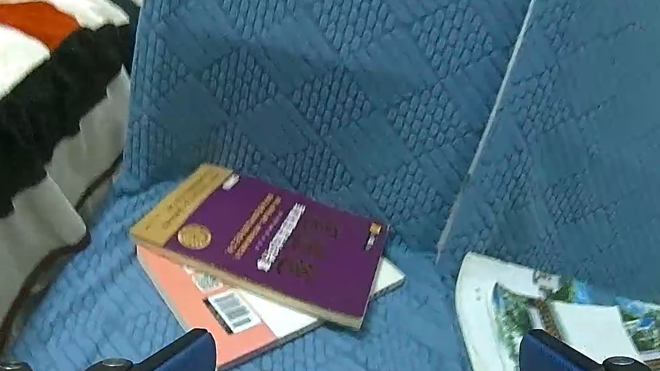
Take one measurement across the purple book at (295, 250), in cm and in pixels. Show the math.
Real size ≈ 22.4 cm
Edge pixels: (159, 203), (374, 278)
Size in the image = √((374 − 159)² + (278 − 203)²) = 228 px
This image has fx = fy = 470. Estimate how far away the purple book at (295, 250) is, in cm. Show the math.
Distance from the camera = focal length × real size / size in the image = 470 × 22.4 / 228 = 46.2 cm
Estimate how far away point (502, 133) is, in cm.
44.7
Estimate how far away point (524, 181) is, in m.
0.462
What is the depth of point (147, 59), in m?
0.407
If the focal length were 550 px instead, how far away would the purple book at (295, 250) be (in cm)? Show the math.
Distance from the camera = focal length × real size / size in the image = 550 × 22.4 / 228 = 54.0 cm
